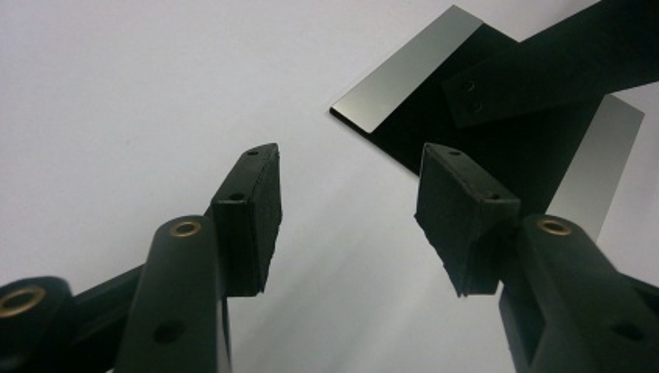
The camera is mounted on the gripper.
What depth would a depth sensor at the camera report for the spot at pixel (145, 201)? It's roughly 159mm from the lens.
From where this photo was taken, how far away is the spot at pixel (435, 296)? 155mm from the camera.
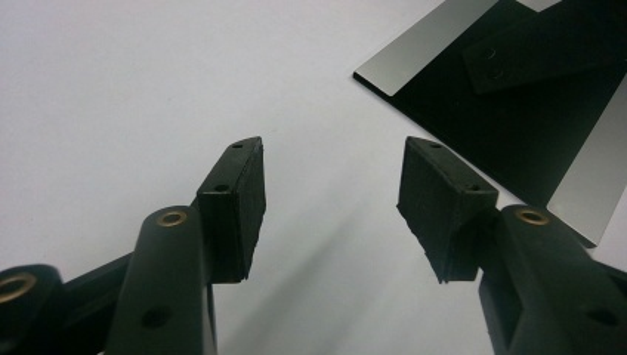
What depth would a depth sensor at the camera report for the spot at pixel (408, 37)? It's roughly 225mm from the lens.
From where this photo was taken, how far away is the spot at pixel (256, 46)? 208mm from the camera.
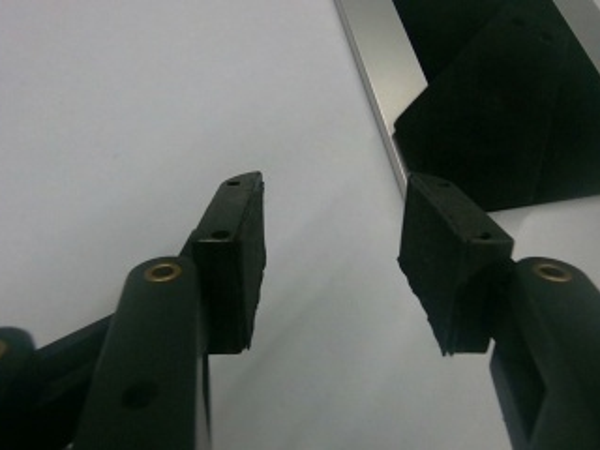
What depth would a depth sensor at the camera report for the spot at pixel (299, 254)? It's roughly 157mm from the lens.
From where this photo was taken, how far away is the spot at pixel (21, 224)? 150mm from the camera.
